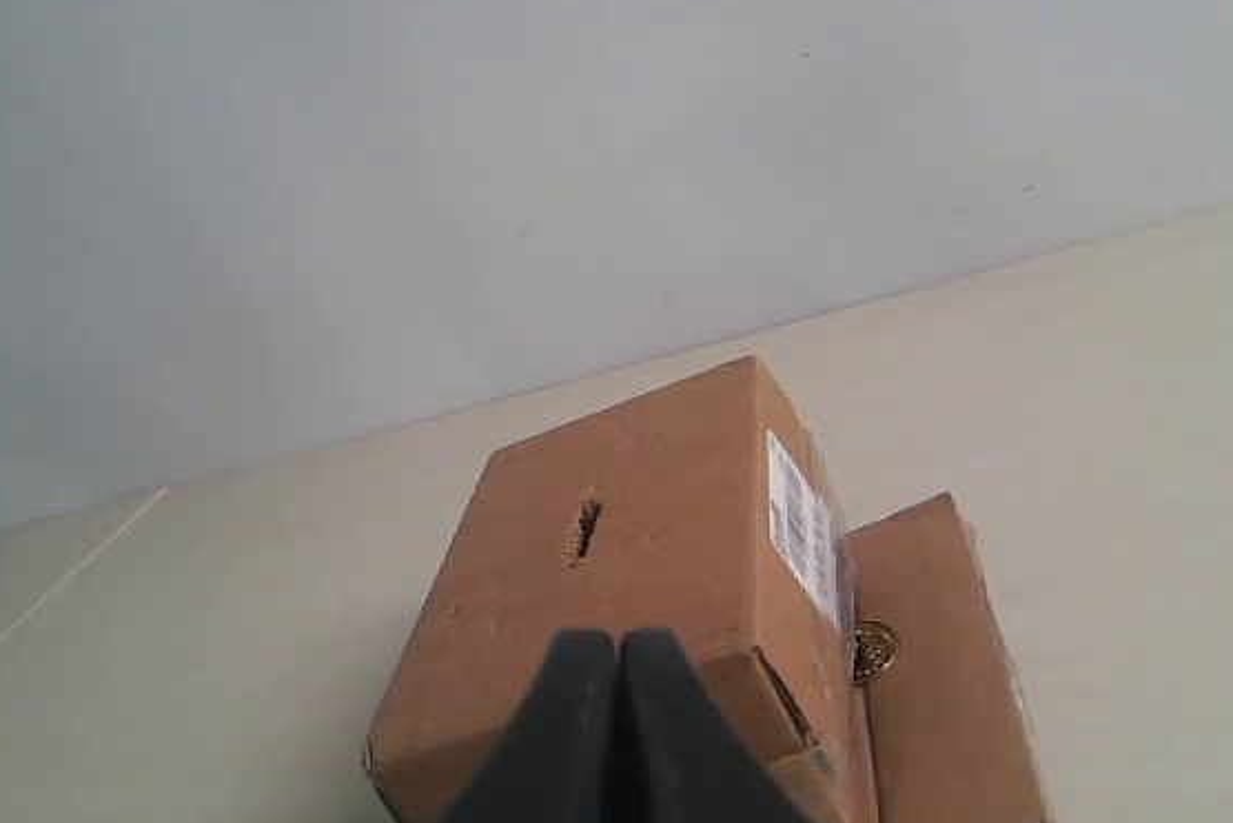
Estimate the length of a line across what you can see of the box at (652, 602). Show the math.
Physical size ≈ 20.8 cm
Endpoints: (437, 578), (1001, 641)
Size in the image = √((1001 − 437)² + (641 − 578)²) = 568 px
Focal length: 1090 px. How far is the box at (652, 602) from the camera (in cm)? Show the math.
Distance from the camera = focal length × physical size / size in the image = 1090 × 20.8 / 568 = 39.9 cm
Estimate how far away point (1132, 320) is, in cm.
53.9
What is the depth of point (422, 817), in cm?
33.8
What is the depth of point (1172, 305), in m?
0.534
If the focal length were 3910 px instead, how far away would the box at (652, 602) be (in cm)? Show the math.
Distance from the camera = focal length × physical size / size in the image = 3910 × 20.8 / 568 = 143.2 cm
